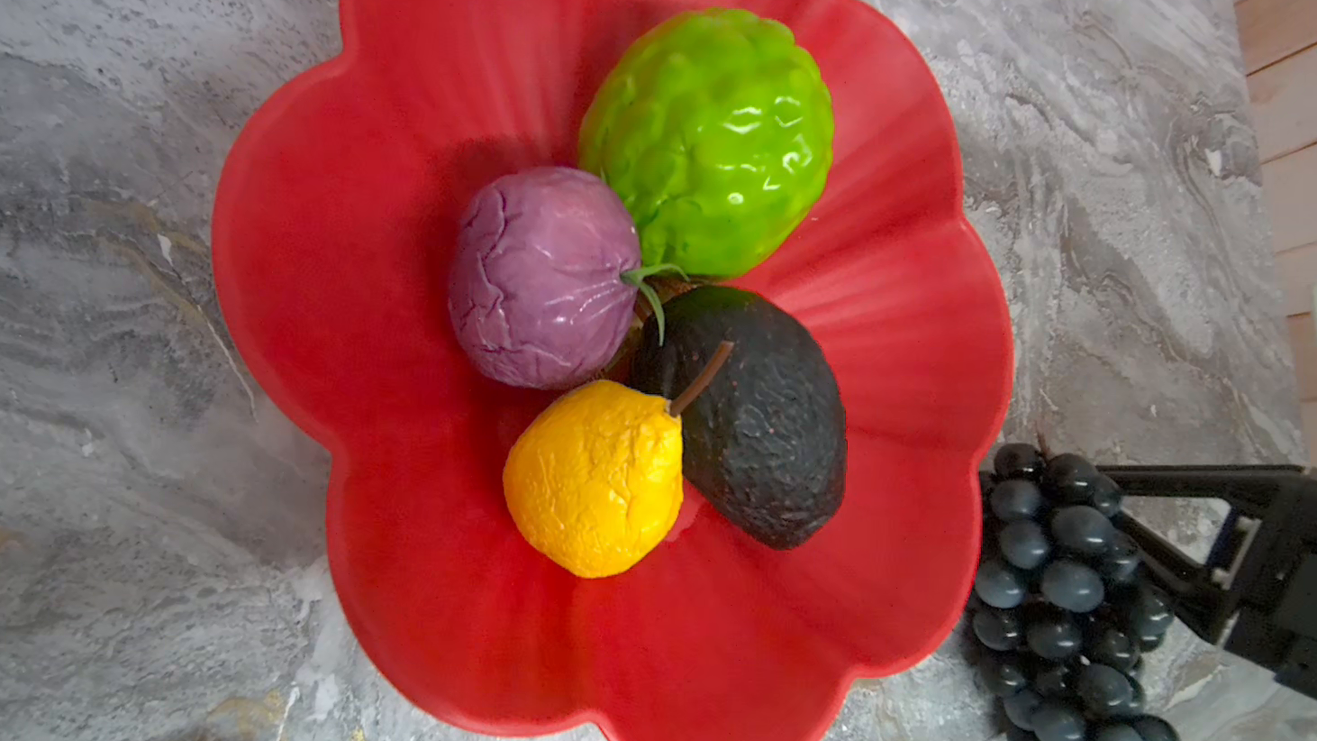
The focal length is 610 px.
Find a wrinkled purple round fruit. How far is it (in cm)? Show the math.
Pixel: (549, 248)
Opposite edges: (453, 265), (637, 289)
Apparent span = sqrt((637 - 453)**2 + (289 - 265)**2) = 186 px
Physical span ~ 5.0 cm
Distance from the camera = focal length * physical span / apparent span = 610 * 5.0 / 186 = 16.4 cm
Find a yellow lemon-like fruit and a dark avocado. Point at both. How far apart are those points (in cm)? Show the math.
Yellow lemon-like fruit: pixel (596, 461), depth ~ 16.0 cm
Dark avocado: pixel (765, 424), depth ~ 17.8 cm
Gap in the image plane ~ 5.0 cm
Depth gap = 17.8 - 16.0 = 1.8 cm
Total distance = sqrt(gap in the image plane**2 + depth gap**2) = sqrt(5.0**2 + 1.8**2) = 5.3 cm
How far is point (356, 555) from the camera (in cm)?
13.6
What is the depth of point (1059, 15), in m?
0.35
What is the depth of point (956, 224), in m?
0.23
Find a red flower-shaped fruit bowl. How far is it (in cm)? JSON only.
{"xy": [711, 654], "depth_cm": 19.4}
